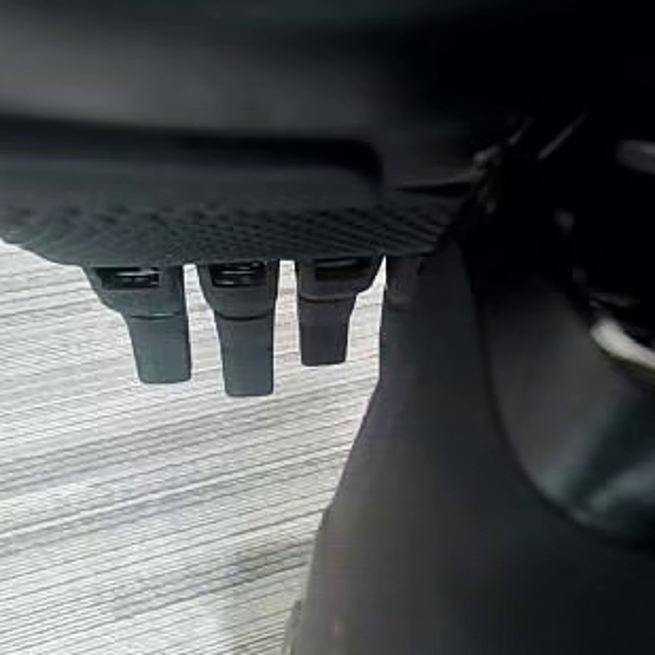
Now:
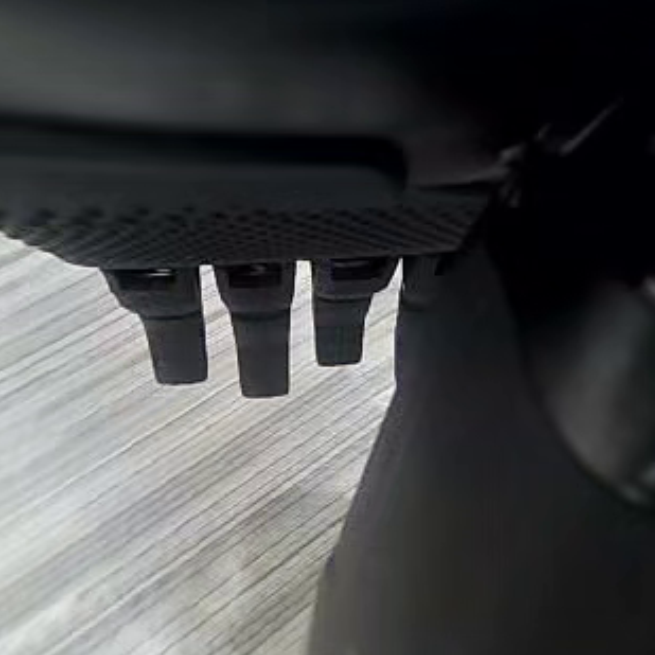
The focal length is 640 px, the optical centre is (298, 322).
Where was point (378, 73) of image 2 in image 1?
on the gripper
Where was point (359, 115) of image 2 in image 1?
on the gripper
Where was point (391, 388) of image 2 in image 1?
hidden
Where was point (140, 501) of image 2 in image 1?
[169, 426]
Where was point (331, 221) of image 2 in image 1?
on the gripper
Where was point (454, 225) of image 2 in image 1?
on the gripper
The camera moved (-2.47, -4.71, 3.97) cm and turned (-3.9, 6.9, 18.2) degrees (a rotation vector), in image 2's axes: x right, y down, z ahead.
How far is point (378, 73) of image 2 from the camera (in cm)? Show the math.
Same point in image 1: it moves with the camera, so can't triangulate
Estimated depth ≈ 4.9 cm
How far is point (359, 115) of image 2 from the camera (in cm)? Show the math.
Same point in image 1: it moves with the camera, so can't triangulate
Estimated depth ≈ 5.4 cm
